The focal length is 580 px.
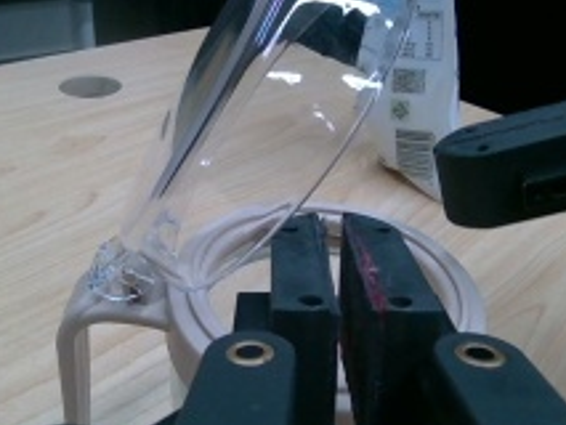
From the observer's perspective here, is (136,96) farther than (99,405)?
Yes

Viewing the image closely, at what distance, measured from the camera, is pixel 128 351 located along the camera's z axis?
0.789 ft

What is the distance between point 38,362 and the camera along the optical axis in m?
0.23

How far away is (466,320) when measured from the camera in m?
0.14

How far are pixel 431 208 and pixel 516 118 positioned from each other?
0.21m

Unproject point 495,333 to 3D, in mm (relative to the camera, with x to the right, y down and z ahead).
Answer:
(100, 57, 272)

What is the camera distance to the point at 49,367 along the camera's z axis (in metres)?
0.23

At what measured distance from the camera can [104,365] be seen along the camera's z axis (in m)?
0.23

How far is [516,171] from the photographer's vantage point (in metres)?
0.14

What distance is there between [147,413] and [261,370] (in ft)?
0.55

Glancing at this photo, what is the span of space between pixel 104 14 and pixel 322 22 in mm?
1831

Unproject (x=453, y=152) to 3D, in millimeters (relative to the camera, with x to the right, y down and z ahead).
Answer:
(43, -15, 146)

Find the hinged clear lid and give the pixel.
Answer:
(275,99)

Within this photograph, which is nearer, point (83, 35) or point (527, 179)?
point (527, 179)

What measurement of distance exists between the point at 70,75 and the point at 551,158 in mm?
443

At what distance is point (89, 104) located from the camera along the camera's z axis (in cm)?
44.6

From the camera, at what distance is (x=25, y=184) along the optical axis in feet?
1.12

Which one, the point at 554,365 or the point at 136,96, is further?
the point at 136,96
